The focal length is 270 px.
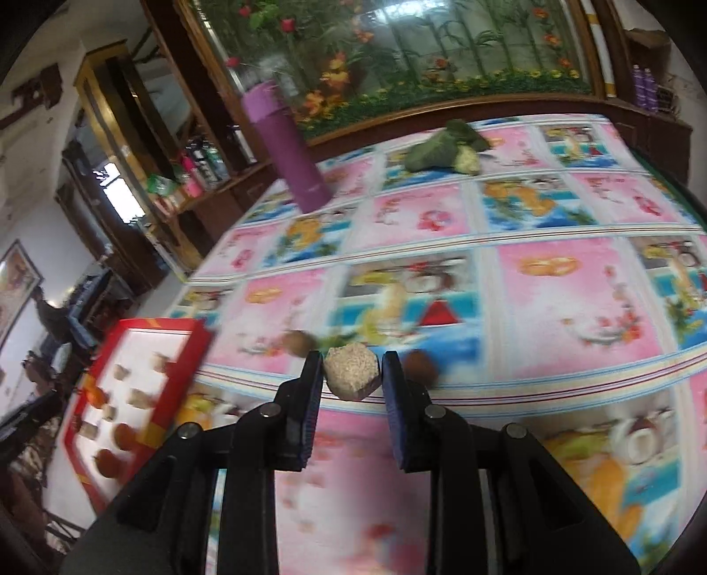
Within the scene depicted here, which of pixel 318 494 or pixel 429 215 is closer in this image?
pixel 318 494

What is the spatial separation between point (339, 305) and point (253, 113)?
12.25 inches

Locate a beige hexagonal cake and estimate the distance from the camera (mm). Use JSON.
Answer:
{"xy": [351, 372], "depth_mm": 111}

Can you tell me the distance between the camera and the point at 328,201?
0.431 metres

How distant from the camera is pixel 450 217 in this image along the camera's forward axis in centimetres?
27.2

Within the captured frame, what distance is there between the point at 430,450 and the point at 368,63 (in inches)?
53.25

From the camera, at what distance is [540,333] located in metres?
0.146

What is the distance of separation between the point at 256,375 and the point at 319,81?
1314 mm

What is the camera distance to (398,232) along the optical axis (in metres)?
0.289

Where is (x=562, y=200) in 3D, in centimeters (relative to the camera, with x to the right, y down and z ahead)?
(23.6, -10.2, 22.2)

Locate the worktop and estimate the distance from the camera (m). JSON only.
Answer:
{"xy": [553, 288], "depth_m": 0.163}

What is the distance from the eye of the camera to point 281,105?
0.316 metres

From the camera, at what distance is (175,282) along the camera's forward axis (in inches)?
110.20

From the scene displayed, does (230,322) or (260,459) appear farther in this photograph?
(230,322)

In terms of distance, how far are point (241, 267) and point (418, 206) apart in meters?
0.264

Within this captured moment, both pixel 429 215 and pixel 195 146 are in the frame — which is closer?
pixel 429 215

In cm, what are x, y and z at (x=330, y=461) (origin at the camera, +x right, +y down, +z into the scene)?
(-1.2, 10.4, 14.3)

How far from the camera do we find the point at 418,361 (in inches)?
5.91

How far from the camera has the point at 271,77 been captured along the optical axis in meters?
1.030
